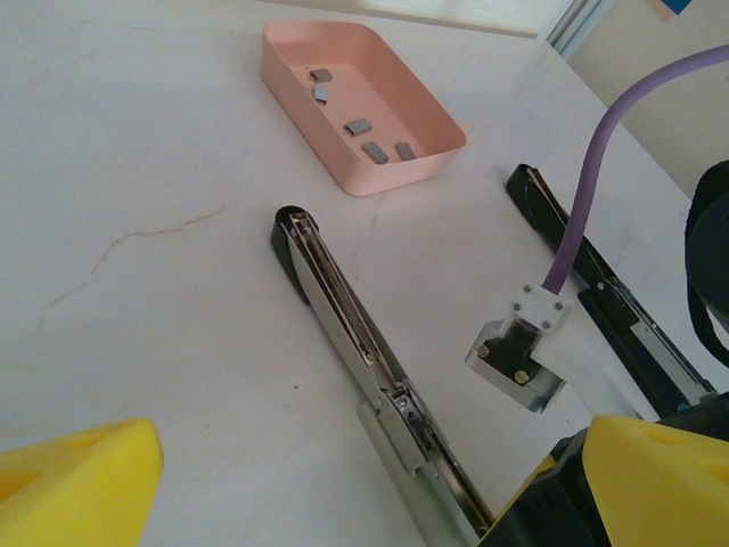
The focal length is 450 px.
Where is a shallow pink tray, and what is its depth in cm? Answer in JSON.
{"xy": [401, 171], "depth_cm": 37.1}
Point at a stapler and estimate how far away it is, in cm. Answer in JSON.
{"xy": [343, 331], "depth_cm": 27.4}
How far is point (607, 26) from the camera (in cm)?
72.1
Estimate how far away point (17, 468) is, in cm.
7.2
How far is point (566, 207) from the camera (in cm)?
48.7
